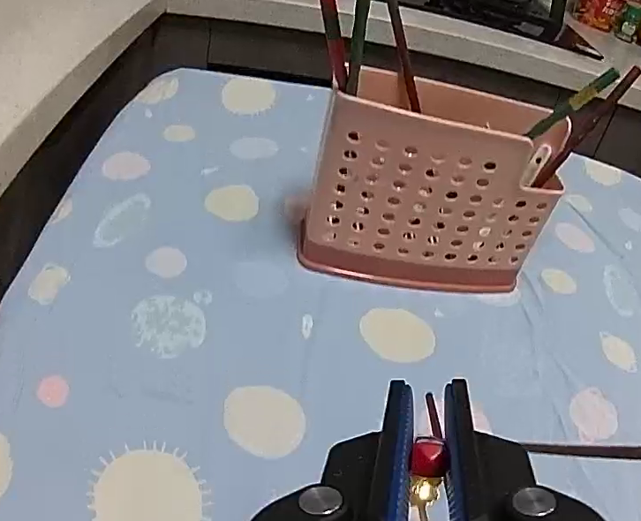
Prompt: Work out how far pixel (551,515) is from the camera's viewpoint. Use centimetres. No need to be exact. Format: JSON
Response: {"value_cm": 7}

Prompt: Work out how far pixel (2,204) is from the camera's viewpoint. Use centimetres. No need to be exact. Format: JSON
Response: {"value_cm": 42}

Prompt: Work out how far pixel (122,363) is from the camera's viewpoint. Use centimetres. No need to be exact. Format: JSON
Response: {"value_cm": 32}

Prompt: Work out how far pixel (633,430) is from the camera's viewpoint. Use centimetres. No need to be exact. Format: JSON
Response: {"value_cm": 34}

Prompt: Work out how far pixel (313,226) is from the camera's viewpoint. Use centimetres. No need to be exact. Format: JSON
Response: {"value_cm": 40}

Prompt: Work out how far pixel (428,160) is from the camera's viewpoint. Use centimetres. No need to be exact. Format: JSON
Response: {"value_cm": 35}

